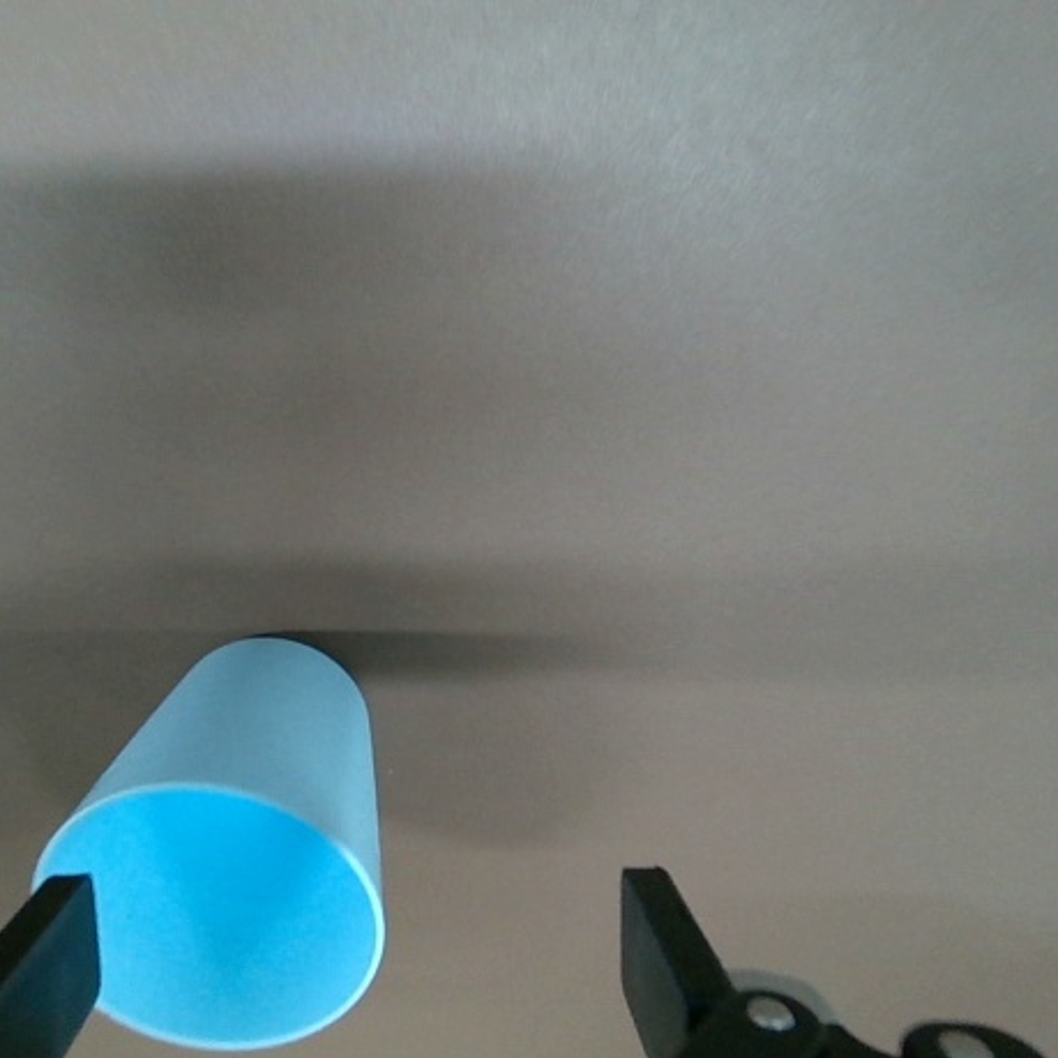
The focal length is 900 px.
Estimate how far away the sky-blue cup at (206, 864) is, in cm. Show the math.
True size ≈ 9.0 cm
Edges: (194, 668), (219, 1047)
Apparent size = sqrt((219 - 194)^2 + (1047 - 668)^2) = 380 px
Depth = focal length * true size / apparent size = 900 * 9.0 / 380 = 21.3 cm
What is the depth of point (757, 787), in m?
0.27
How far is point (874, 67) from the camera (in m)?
0.20
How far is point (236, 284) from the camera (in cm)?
22.0
